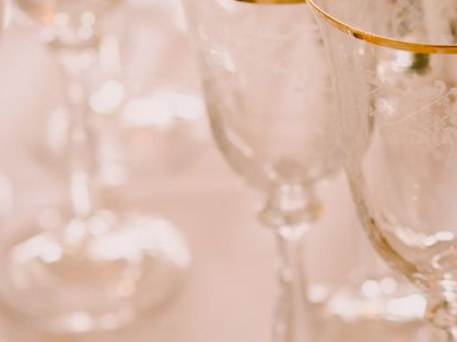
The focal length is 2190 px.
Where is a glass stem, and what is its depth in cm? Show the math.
Location: (79, 117)
Endpoints: (79, 32), (83, 217)
Apparent size = sqrt((83 - 79)**2 + (217 - 32)**2) = 185 px
Real size ~ 6.7 cm
Depth = focal length * real size / apparent size = 2190 * 6.7 / 185 = 79.3 cm
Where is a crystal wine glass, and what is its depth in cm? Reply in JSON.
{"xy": [261, 51], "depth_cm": 65.3}
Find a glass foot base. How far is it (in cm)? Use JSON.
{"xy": [91, 272], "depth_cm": 80.9}
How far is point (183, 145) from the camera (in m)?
0.85
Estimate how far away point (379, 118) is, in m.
0.61
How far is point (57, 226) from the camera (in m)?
0.82
